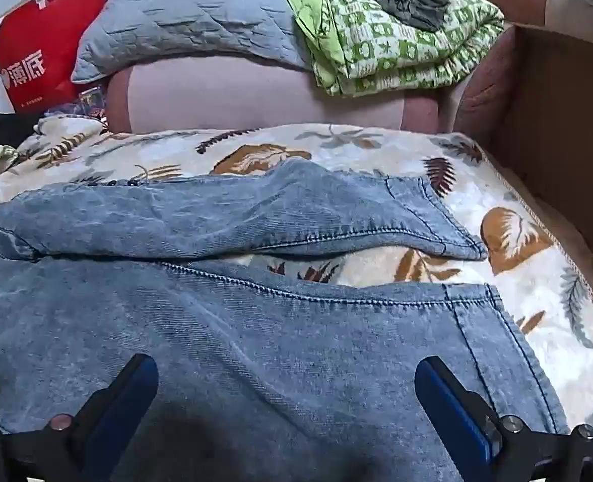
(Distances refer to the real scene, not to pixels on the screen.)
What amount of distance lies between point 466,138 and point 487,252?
16.20 inches

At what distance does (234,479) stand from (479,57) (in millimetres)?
784

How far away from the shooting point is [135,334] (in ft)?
0.639

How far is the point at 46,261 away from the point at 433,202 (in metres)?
0.454

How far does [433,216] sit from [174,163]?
0.372m

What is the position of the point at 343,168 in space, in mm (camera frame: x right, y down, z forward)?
(68, -105, 434)

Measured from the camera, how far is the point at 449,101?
59.6 centimetres

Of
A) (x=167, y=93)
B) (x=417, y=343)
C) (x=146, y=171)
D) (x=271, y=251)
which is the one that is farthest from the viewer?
(x=167, y=93)

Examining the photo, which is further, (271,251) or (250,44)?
(250,44)

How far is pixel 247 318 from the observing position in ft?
0.707

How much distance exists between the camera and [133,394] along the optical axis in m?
0.078

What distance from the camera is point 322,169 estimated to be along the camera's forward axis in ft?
0.978

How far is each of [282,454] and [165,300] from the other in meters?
0.143

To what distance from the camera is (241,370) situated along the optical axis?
0.175m

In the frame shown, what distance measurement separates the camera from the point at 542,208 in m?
0.398

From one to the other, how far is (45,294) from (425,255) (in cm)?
35.3

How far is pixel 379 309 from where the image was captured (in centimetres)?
22.2

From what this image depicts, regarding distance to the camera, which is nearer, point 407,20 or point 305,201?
point 305,201

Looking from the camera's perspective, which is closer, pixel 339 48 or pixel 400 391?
pixel 400 391

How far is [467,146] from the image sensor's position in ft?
1.832

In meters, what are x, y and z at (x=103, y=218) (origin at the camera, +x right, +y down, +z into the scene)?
(-0.186, -0.025, 0.258)

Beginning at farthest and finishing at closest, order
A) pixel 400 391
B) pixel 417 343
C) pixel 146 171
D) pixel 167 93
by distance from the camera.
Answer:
1. pixel 167 93
2. pixel 146 171
3. pixel 417 343
4. pixel 400 391

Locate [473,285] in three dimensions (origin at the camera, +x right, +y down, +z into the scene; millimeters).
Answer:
(158, 36, 243)
